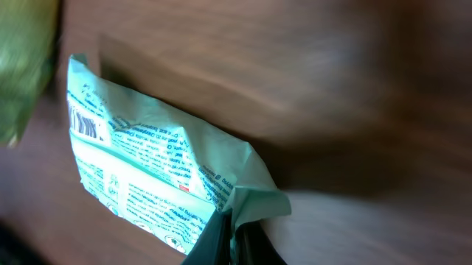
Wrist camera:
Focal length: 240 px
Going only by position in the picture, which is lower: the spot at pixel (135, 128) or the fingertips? The fingertips
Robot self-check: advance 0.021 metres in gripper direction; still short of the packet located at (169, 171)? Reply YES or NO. NO
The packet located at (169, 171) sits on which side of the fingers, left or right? Left
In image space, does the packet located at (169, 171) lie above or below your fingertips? Above
